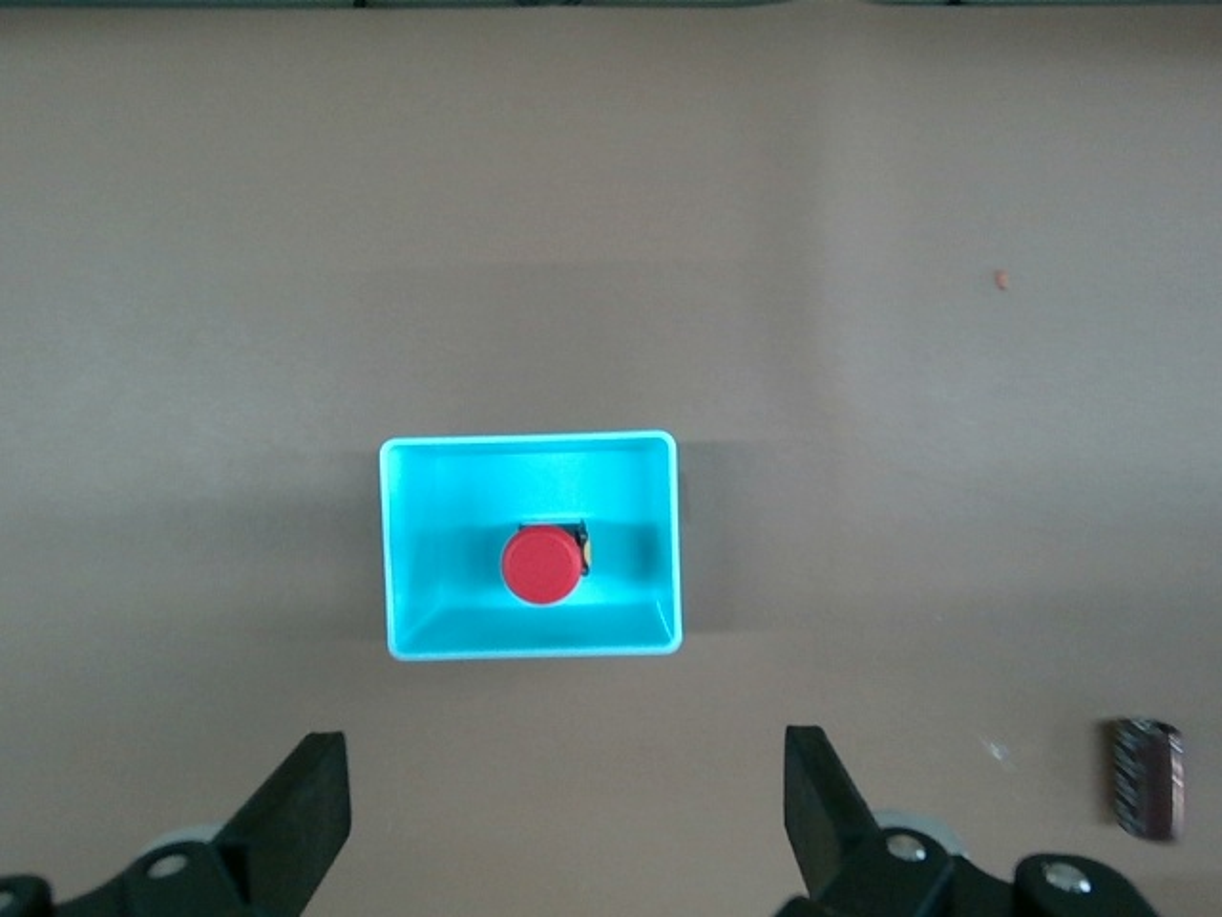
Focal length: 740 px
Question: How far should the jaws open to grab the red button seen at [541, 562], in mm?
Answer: Approx. 38 mm

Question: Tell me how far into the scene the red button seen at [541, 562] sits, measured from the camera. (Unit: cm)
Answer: Approx. 35.0 cm

